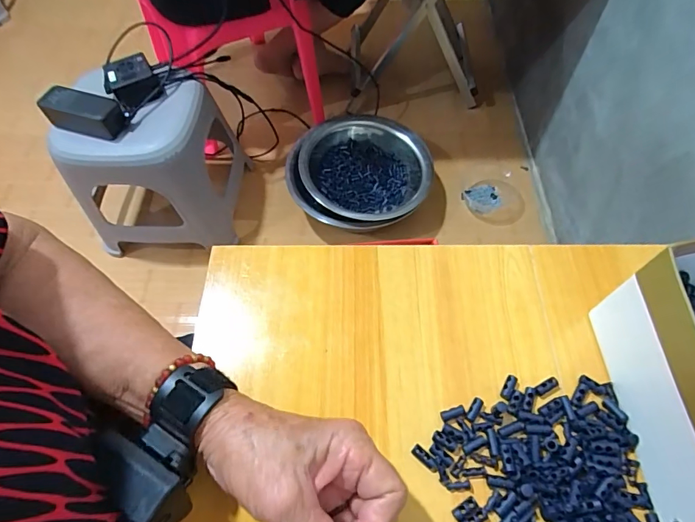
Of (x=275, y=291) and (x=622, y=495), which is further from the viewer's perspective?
(x=275, y=291)

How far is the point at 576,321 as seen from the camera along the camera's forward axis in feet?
1.166

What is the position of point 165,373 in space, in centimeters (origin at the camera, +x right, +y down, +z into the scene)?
(-11.6, 7.2, 27.6)

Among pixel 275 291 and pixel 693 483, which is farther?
pixel 275 291

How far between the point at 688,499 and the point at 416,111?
1155mm

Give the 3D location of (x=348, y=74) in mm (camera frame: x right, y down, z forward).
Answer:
(3, -520, 1190)

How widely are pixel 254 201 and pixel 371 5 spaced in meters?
0.715

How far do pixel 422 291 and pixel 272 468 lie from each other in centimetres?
19.5

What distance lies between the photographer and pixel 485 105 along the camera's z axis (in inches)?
48.27

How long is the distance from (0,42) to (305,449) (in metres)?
1.876

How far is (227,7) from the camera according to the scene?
847 millimetres

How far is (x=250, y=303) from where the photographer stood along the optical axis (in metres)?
0.375

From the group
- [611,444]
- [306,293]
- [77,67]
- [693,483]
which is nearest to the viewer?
[693,483]

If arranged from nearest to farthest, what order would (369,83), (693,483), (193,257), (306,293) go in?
(693,483) < (306,293) < (193,257) < (369,83)

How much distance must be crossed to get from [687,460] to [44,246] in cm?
45.6

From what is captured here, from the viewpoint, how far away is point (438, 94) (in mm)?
1247

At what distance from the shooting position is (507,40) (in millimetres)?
1356

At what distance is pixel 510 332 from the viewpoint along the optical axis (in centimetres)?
35.5

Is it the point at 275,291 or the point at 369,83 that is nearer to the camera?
the point at 275,291

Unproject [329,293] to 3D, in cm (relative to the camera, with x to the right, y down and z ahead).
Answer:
(-1.6, 2.9, 37.9)

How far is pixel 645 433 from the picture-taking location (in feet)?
0.982

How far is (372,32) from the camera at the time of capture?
1307mm

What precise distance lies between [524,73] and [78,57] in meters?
1.461
